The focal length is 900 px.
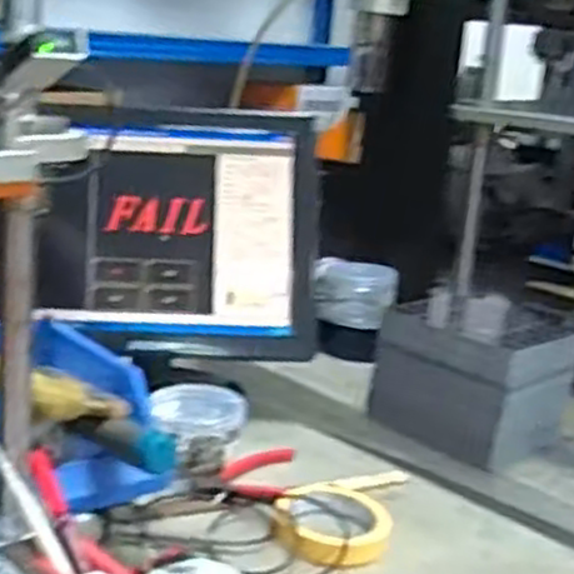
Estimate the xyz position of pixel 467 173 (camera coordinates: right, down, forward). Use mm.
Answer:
(240, -154, 1240)

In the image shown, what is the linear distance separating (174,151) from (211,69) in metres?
0.455

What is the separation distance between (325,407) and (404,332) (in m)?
0.136

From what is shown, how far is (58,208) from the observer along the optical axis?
3.069 feet

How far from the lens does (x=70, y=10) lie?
2.659m

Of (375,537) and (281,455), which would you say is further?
(281,455)

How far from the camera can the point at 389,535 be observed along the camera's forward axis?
0.783 meters

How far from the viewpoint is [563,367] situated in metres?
1.004

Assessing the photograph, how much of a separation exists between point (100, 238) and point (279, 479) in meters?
0.315

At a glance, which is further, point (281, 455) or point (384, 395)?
point (384, 395)

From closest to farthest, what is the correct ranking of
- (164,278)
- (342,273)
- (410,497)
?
(410,497), (164,278), (342,273)

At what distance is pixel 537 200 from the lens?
1.629m

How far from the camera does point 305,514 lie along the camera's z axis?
785 millimetres

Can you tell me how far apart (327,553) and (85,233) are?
0.420 meters

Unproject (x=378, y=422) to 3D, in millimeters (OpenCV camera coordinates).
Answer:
(100, 151, 1041)

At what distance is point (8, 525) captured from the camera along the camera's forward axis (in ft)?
2.012

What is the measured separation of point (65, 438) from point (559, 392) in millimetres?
537

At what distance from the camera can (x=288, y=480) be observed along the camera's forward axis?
86.7 cm

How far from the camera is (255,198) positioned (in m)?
0.998

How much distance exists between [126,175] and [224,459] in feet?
1.055

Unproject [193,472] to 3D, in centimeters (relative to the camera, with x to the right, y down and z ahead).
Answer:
(-8.9, 17.3, 85.1)

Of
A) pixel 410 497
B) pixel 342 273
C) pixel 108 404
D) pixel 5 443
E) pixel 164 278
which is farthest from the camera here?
pixel 342 273

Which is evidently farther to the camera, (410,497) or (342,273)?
(342,273)
